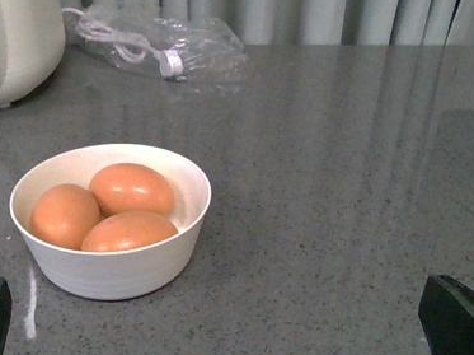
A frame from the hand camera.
Query: What is the remaining forward travel for the fingers to reach the bowl at (103, 276)?
Result: 12.5 centimeters
Query: Report the distance the top egg at (122, 187) lies ahead of the fingertips along the gripper's heading.
Result: 19.3 centimeters
Query: For alignment with the bowl at (103, 276), what lateral step should the arm take?
Result: 4.0 centimeters left
Query: Is the top egg at (122, 187) on the gripper's line, within 4.7 centimeters?
Result: no
